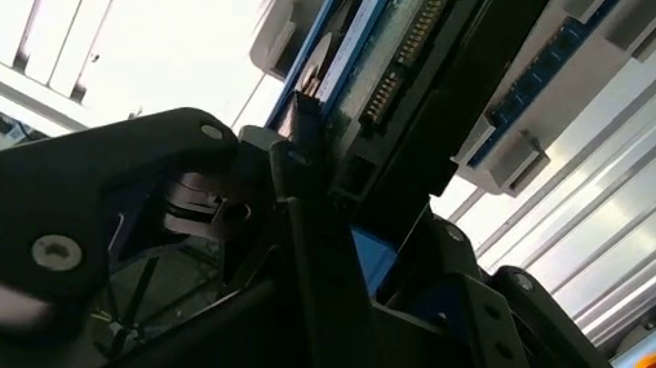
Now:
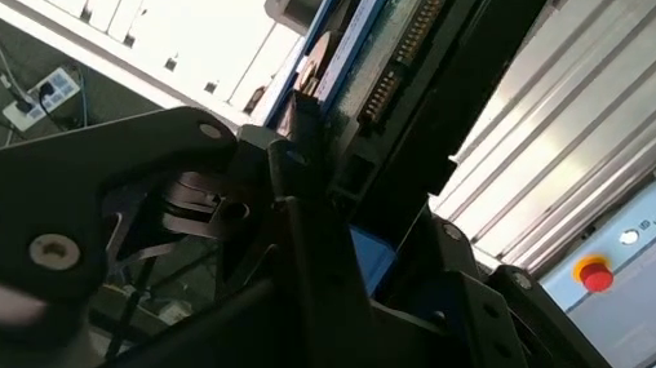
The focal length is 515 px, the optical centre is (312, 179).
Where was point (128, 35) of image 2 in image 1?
[76, 86]
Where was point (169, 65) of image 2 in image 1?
hidden
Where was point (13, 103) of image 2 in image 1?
out of view
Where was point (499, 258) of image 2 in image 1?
hidden
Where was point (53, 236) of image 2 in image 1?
on the gripper
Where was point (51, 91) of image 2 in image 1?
hidden
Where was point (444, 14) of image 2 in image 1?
moved
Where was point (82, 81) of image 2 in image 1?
hidden
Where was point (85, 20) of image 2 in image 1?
[20, 69]
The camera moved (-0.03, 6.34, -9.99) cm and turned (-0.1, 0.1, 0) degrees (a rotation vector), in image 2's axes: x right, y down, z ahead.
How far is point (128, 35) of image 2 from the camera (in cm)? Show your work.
In image 1: (76, 86)
Lens distortion: small
With the camera's turn undone = (76, 86) rotated by (0.1, -0.1, 0) degrees = (75, 85)
Parallax in x = 75 - 128 = -53 px
Pixels from centre = 75 - 312 = -237 px
Depth = (focal length * move right - pixels from centre * move ahead) / parallax = (515 * (-0.03) - (-237) * (-9.99)) / (-53) = (-15.45 - 2367.63) / (-53) = -2383.08 / (-53) = 45.0 cm
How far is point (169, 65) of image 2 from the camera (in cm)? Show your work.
In image 1: hidden, so can't triangulate
Depth: about 46.4 cm
